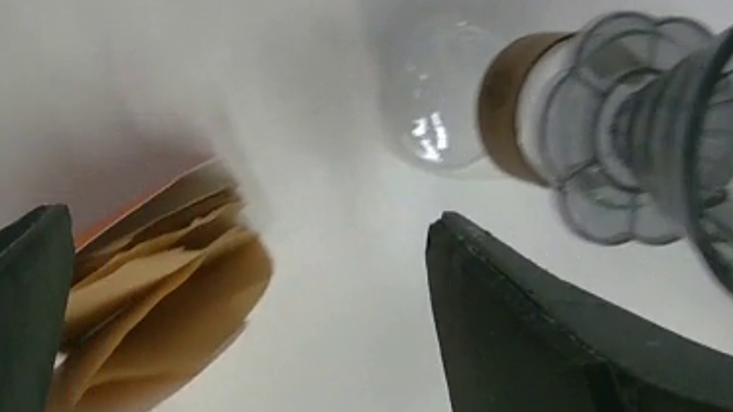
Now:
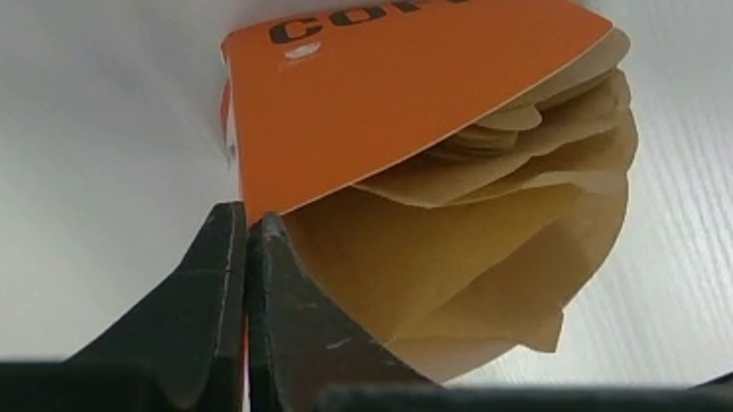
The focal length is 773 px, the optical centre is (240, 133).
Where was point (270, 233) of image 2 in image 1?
on the gripper
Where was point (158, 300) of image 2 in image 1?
on the gripper
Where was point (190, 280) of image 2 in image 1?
on the gripper
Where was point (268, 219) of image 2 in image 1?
on the gripper
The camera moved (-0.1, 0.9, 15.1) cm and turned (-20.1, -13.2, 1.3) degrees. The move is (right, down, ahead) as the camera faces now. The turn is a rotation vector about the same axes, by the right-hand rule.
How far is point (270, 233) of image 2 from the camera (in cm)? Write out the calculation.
Same point in image 1: it moves with the camera, so can't triangulate
Depth by eye: about 12.6 cm
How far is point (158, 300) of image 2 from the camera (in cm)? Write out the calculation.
Same point in image 1: it moves with the camera, so can't triangulate
Depth by eye: about 9.7 cm
